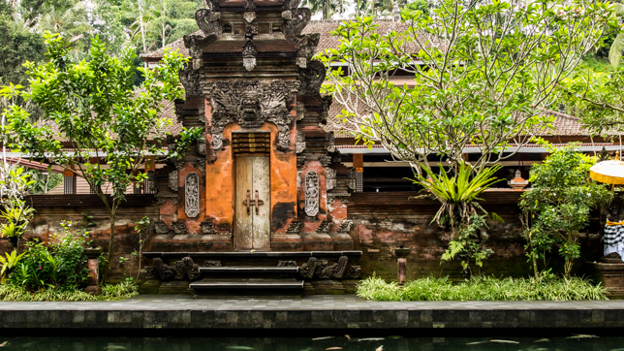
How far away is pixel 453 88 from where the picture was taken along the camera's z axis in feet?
31.6

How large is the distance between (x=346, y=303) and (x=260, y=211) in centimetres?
268

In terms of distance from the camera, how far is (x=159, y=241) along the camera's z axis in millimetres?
10313

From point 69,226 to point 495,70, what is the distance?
23.4 ft

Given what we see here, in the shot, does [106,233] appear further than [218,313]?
Yes

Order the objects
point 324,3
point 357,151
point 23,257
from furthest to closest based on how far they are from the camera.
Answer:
point 324,3
point 357,151
point 23,257

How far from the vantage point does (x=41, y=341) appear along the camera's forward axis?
25.5ft

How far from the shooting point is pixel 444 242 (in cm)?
1027

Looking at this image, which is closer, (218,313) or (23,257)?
(218,313)

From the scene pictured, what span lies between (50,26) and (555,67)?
25400 mm

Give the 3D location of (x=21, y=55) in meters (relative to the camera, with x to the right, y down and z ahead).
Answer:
(-11.72, -4.83, 26.10)

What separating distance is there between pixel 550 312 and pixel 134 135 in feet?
20.5

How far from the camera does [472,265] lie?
33.4ft

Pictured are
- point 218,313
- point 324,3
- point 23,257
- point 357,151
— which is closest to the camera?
point 218,313

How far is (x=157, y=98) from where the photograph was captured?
1032 cm

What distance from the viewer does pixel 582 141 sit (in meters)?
15.7

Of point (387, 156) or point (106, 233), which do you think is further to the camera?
point (387, 156)

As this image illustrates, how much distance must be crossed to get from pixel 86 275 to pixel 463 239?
5.55 metres

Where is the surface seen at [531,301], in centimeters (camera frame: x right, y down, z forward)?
(294, 168, 893)

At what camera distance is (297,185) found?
10.5m

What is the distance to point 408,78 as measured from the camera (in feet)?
61.3

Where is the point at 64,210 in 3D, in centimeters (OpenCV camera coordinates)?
(-396, 56, 1040)

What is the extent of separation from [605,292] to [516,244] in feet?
4.78
